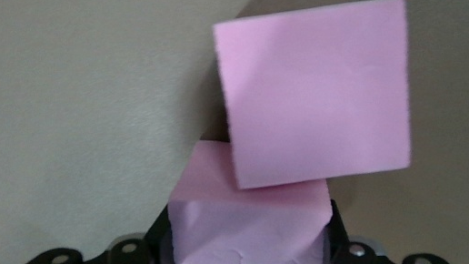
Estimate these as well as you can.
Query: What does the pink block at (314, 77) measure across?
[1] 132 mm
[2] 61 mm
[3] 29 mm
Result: 2
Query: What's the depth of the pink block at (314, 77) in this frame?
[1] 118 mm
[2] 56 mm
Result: 1
